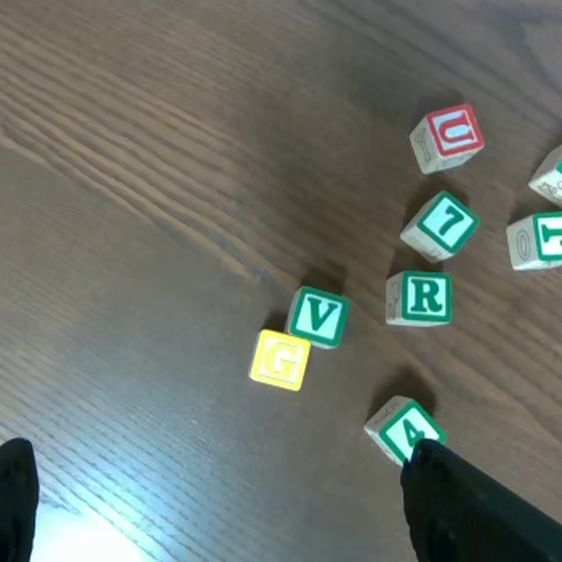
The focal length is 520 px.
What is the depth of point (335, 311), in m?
0.31
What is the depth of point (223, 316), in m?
0.34
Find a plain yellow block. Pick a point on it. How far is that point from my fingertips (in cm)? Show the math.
Where the fingertips would meet: at (211, 469), depth ≈ 9.5 cm
Plain yellow block: at (282, 349), depth ≈ 30.4 cm
Forward = object depth - fingertip depth = 30.4 - 9.5 = 20.9 cm
Right of the fingertips ≈ 3.9 cm
Down from the fingertips ≈ 0.4 cm
Straight-line distance = √(forward² + right² + down²) = √(20.9² + 3.9² + 0.4²) = 21.3 cm
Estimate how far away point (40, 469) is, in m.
0.33
